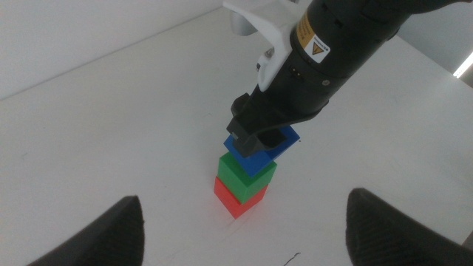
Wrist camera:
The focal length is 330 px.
end effector approach distance the green cube ... 23.4 cm
